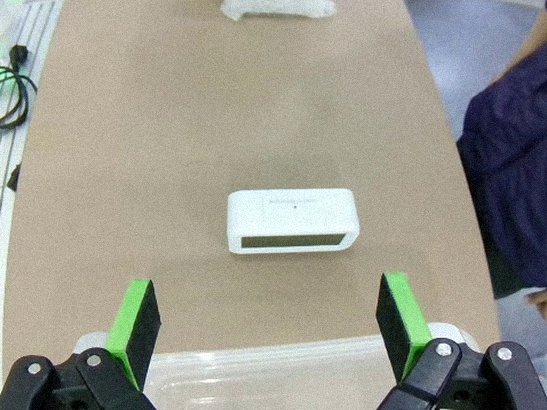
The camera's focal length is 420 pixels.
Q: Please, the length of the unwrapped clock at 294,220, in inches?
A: About 5.2 inches.
